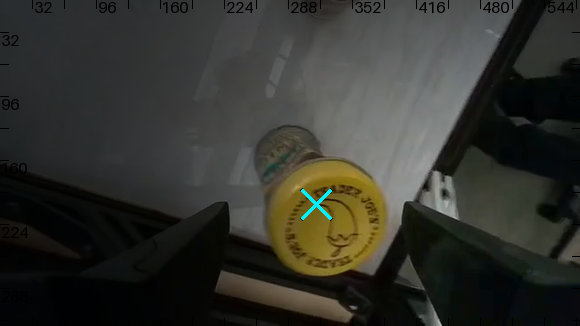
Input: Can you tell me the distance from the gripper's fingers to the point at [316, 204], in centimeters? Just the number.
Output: 0.7
